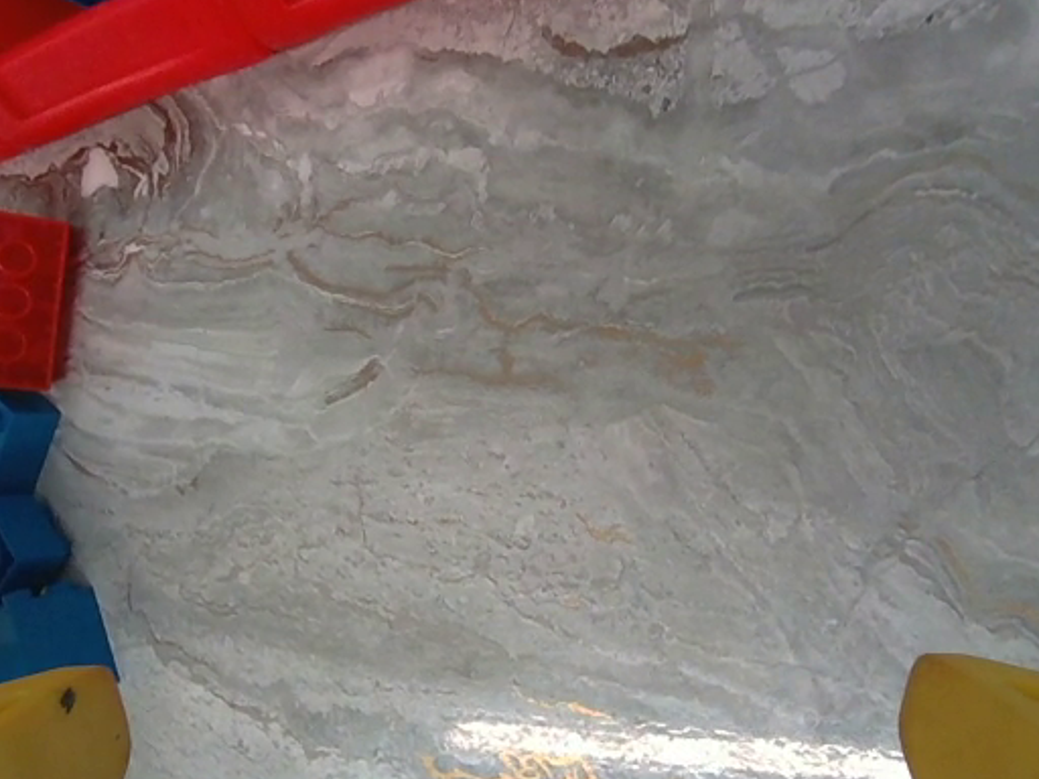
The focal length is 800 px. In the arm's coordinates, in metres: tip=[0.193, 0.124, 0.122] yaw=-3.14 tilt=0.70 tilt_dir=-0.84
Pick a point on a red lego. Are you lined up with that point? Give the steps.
Red lego: at (13, 295)
Going straight down, the gripper lands at: (738, 570)
Offset right in the picture ≈ -0.250 m
Offset up in the picture ≈ 0.088 m
Picture right, in the arm's axes = (cos(yaw), sin(yaw)) = (cos(-3.14), sin(-3.14)) = (-1.000, -0.002)
Picture up, in the arm's axes = (-sin(yaw), cos(yaw)) = (0.002, -1.000)
Move = offset right · picture right + offset up · picture up = -0.250 · (-1.000, -0.002) + 0.088 · (0.002, -1.000) = (0.250, -0.087) m
New position = tip + move = (0.193, 0.124) + (0.250, -0.087) = (0.443, 0.037) m
Distance to move = √(0.250² + (-0.087)²) = 0.265 m
Lined up (within 0.02 m)? 0.265 ≥ 0.02, so no
